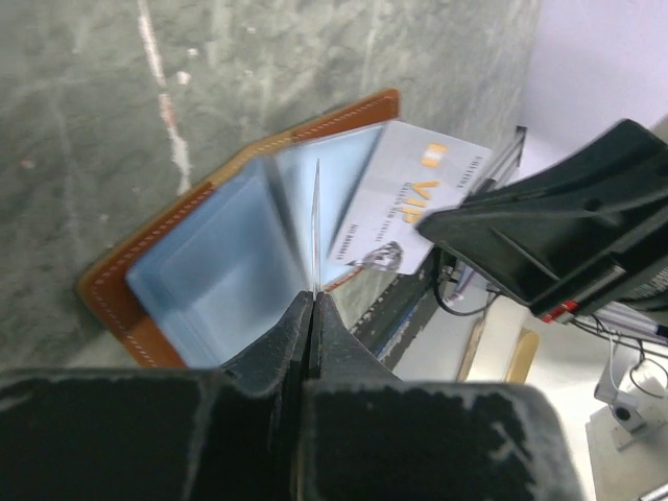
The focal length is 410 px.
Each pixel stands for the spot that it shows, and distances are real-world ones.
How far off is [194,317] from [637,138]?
22.4 centimetres

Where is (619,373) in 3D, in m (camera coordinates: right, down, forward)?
(0.540, 0.226, 0.763)

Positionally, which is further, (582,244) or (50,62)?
(582,244)

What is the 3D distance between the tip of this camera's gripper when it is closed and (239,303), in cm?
4.3

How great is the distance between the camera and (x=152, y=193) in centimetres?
13.6

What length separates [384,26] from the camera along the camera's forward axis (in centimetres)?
22.7

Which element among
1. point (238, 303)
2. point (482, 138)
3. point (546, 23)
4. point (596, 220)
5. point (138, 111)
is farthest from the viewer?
point (546, 23)

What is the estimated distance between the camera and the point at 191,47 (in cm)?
13.3

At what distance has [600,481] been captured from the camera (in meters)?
0.697

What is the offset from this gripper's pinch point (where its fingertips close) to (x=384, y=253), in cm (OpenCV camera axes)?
(2.7, -1.9, 7.7)

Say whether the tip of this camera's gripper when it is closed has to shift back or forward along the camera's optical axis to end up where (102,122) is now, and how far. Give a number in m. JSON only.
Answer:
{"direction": "back", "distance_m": 0.033}

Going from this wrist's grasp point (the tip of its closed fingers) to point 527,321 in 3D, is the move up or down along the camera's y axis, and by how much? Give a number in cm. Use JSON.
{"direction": "down", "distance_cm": 13.8}

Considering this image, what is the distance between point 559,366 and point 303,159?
3.541 ft

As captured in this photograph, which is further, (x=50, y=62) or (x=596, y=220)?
(x=596, y=220)

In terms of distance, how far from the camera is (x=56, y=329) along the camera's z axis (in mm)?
122

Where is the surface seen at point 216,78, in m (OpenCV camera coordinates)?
(-0.041, -0.062, 0.145)

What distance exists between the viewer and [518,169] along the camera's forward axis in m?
0.725

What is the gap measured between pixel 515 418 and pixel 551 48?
0.728 metres

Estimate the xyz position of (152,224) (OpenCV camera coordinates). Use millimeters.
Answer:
(-61, -10, 137)

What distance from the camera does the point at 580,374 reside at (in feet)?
3.288

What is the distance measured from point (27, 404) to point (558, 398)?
1.259 m

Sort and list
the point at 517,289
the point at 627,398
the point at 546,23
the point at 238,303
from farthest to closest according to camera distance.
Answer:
the point at 627,398 → the point at 546,23 → the point at 517,289 → the point at 238,303

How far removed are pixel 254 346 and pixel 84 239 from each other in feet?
0.221

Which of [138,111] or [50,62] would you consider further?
[138,111]

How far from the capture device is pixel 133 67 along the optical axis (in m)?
0.119

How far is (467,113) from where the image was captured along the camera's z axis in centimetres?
39.9

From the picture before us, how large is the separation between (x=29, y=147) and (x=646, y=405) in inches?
39.23
